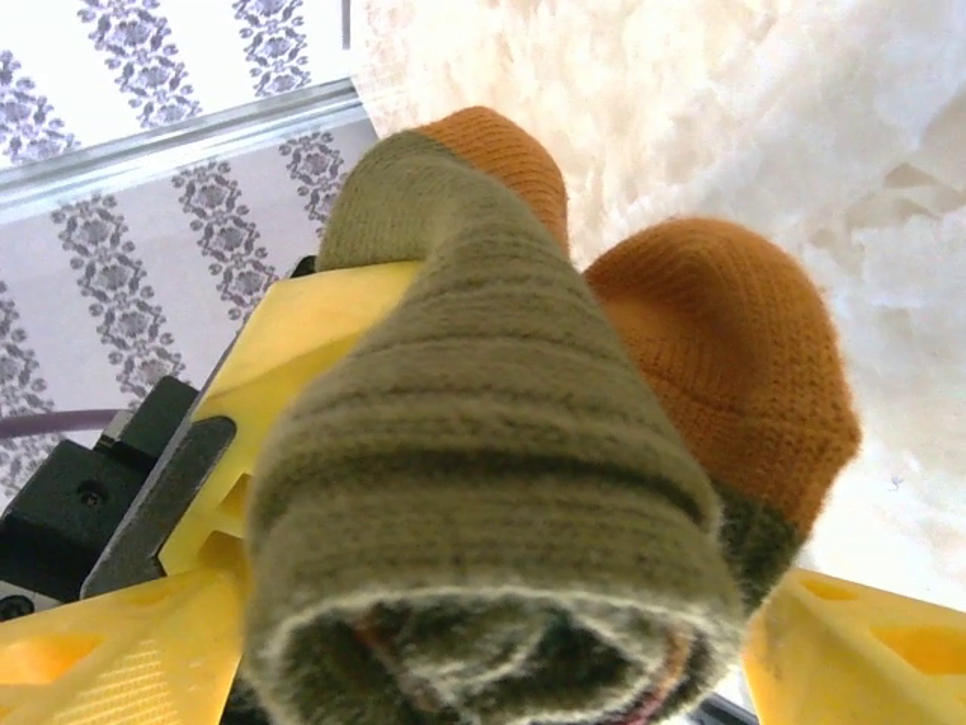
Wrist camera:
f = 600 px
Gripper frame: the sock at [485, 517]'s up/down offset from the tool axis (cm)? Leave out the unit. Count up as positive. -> 4.2
